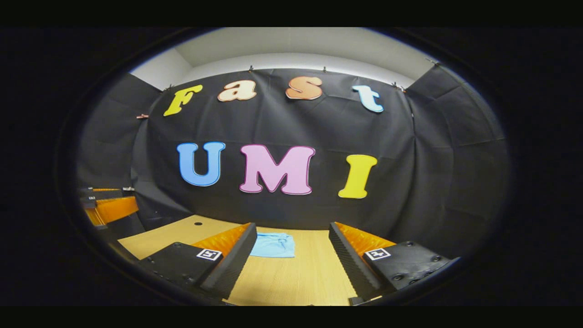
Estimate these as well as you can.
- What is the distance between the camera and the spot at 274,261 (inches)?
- approximately 18 in
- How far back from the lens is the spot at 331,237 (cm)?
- approximately 13 cm
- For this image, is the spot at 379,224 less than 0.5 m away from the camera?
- nope
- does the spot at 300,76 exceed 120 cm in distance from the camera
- nope
